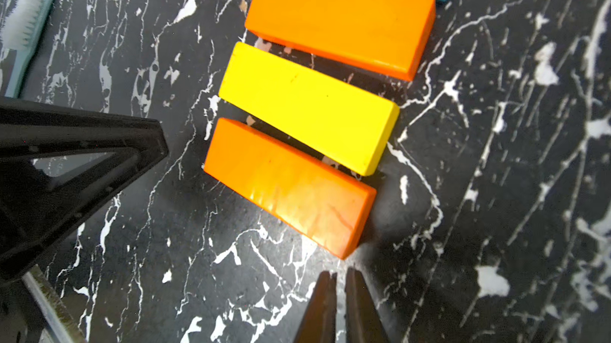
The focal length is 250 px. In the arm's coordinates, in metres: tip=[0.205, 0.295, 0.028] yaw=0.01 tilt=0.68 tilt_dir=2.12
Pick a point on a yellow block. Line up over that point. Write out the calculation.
Yellow block: at (328, 113)
Going straight down, the gripper lands at: (343, 283)
Offset right in the picture ≈ -0.006 m
Offset up in the picture ≈ 0.061 m
Picture right, in the arm's axes = (cos(yaw), sin(yaw)) = (cos(0.01), sin(0.01)) = (1.000, 0.010)
Picture up, in the arm's axes = (-sin(yaw), cos(yaw)) = (-0.010, 1.000)
Move = offset right · picture right + offset up · picture up = -0.006 · (1.000, 0.010) + 0.061 · (-0.010, 1.000) = (-0.007, 0.061) m
Target = tip + move = (0.205, 0.295) + (-0.007, 0.061) = (0.198, 0.356) m
Distance to move = √((-0.007)² + 0.061²) = 0.061 m
Lined up before the move (within 0.02 m)? 0.061 ≥ 0.02, so no
